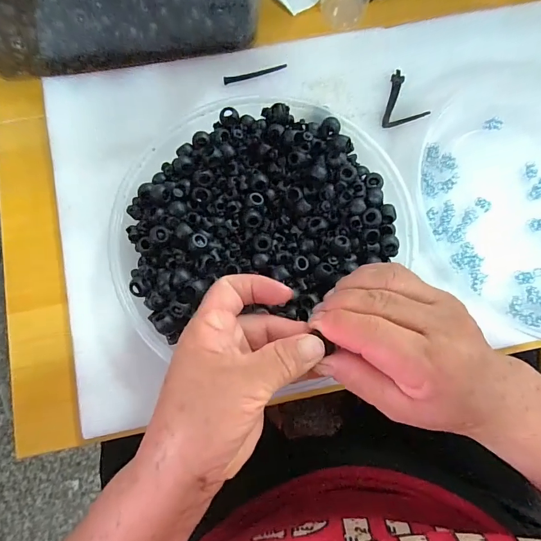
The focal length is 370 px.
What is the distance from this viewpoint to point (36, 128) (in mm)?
351

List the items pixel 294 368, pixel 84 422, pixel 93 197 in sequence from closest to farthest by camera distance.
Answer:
pixel 294 368 < pixel 84 422 < pixel 93 197

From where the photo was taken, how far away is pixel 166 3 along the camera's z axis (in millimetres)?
354

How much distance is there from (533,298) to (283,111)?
0.853 feet

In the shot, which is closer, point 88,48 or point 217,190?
point 217,190

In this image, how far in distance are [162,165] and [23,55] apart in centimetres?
19.1

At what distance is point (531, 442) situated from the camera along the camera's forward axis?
0.660ft

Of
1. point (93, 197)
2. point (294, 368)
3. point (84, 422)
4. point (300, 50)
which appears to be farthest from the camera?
point (300, 50)

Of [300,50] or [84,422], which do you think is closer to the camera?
[84,422]

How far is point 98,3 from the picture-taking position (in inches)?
13.24

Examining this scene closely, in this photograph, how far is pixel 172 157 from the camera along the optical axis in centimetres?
31.4

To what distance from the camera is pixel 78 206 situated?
1.067ft

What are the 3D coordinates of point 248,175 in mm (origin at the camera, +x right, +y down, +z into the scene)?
(-18, -79, 307)

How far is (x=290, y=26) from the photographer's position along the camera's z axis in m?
0.400

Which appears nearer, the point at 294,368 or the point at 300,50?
the point at 294,368

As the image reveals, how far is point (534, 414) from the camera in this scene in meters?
0.200

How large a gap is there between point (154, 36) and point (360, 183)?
0.252 meters

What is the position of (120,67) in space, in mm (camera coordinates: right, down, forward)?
(-151, -204, 373)

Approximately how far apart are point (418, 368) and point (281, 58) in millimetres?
328

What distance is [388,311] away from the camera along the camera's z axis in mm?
188

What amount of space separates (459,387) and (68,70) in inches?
16.79

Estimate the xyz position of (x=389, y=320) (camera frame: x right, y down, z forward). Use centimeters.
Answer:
(5.9, 2.5, 18.4)

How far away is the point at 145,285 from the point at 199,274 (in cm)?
4.4
